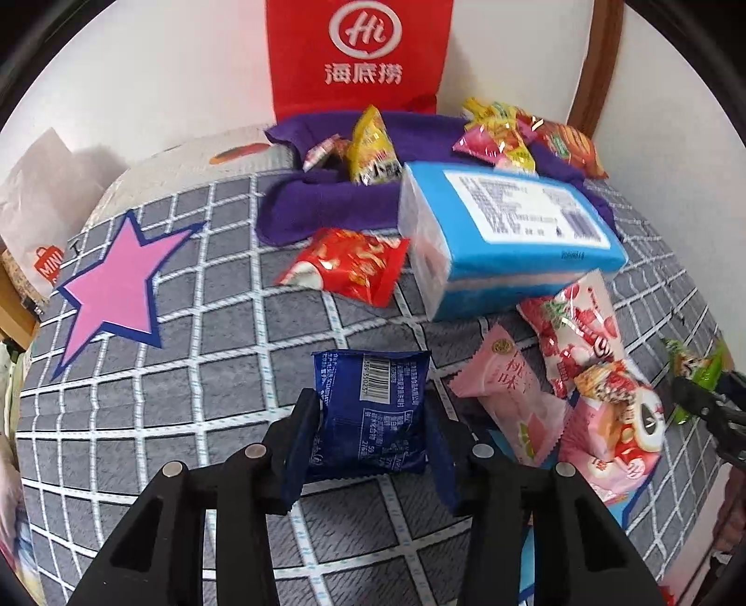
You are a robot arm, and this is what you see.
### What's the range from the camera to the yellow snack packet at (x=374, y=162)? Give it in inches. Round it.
I'd estimate 8 inches.

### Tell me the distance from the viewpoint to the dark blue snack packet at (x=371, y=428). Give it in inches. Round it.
About 4 inches from the camera.

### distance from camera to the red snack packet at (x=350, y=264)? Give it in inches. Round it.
Maybe 6 inches.

